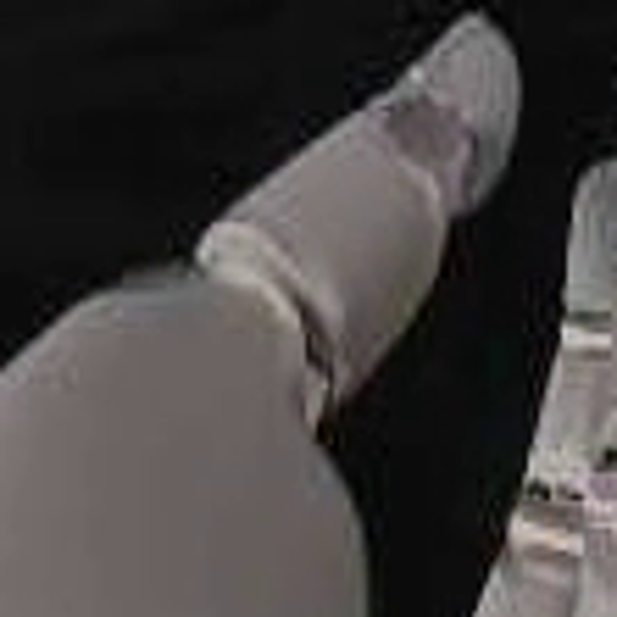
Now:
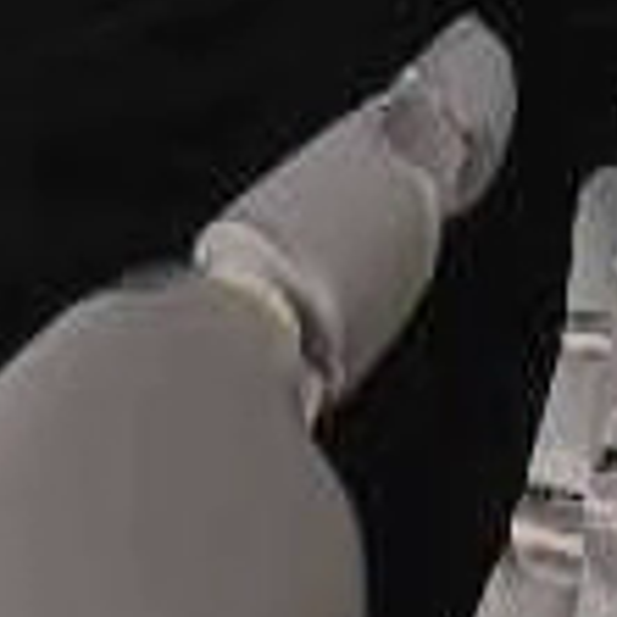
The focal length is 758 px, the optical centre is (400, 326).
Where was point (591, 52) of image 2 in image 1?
[584, 61]
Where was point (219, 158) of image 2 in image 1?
[218, 152]
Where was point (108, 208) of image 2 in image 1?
[109, 197]
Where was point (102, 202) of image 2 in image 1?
[103, 191]
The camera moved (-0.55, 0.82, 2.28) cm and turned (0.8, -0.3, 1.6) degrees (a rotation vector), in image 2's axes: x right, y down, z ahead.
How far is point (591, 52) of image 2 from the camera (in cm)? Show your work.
Same point in image 1: (584, 61)
Lens distortion: too large to triangulate
Depth by eye ≈ 83.9 cm
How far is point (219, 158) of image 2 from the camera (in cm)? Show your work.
Same point in image 1: (218, 152)
Lens distortion: too large to triangulate
Depth by eye ≈ 85.8 cm
